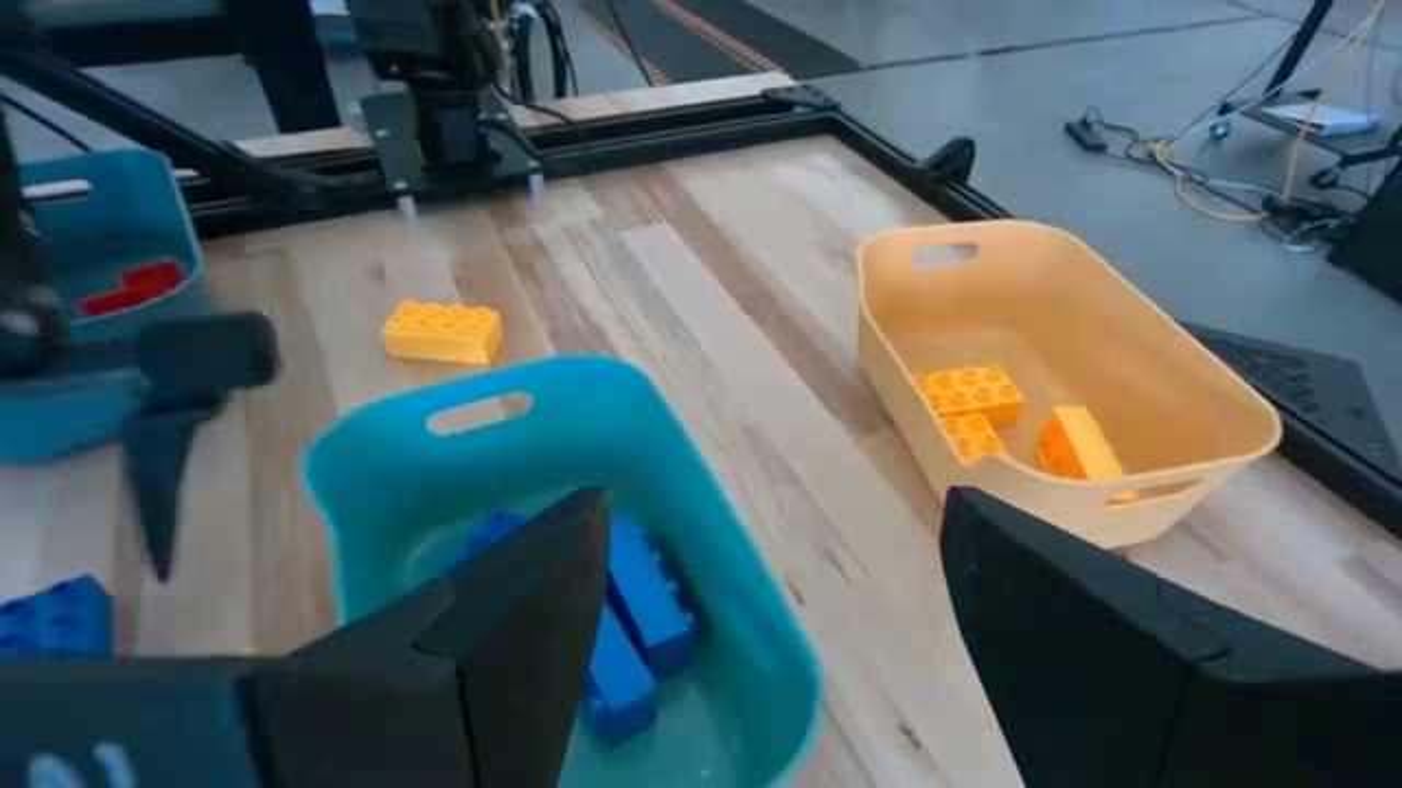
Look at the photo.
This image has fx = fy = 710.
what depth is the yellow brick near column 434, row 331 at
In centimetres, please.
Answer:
42.9
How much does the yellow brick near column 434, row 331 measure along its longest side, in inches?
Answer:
2.7
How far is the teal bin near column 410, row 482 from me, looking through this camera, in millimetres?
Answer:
320
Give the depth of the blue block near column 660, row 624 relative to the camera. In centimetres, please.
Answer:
27.8
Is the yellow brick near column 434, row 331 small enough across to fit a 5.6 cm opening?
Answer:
yep
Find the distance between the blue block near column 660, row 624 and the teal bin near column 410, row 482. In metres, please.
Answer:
0.134
